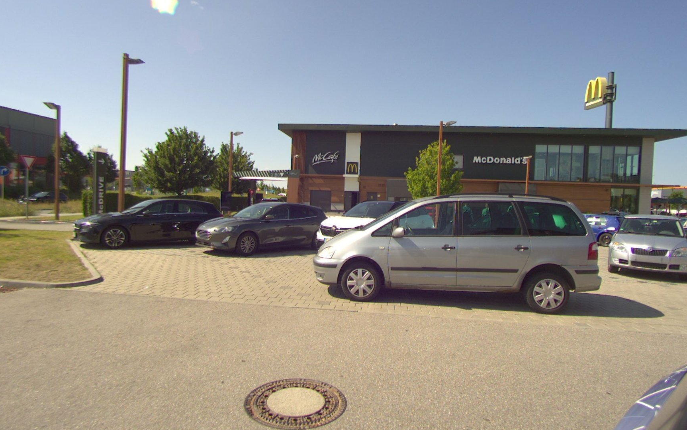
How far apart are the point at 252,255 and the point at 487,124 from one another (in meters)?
36.2

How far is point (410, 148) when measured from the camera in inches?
1703

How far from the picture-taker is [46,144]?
197ft

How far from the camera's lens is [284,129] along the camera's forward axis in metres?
43.7

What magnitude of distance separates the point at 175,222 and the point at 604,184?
4369 cm

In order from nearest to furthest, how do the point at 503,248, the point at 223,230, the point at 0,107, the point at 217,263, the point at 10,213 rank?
the point at 503,248 < the point at 217,263 < the point at 223,230 < the point at 10,213 < the point at 0,107

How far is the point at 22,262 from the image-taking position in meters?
7.85

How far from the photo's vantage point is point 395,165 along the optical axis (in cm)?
4350

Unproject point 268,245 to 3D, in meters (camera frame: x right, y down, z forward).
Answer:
(-2.13, 0.84, 11.17)

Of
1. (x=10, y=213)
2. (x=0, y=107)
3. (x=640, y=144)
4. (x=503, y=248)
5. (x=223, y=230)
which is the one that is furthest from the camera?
(x=0, y=107)

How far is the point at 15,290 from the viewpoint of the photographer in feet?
20.0

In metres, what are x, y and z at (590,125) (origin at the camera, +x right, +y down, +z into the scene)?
(24.40, -8.51, 39.75)

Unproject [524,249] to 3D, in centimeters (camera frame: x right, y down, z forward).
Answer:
(272, 50, 606)

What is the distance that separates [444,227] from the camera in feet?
25.1

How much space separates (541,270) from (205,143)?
2779 cm

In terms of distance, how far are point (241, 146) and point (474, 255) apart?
36238mm

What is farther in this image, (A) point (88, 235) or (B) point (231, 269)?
(A) point (88, 235)

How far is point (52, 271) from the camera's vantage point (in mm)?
7251

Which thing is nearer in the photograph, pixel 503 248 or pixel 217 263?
pixel 503 248

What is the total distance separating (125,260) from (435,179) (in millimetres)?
17213

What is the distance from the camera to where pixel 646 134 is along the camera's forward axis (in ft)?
133

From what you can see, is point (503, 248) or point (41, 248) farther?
point (41, 248)

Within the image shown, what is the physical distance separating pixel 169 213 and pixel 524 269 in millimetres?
10053
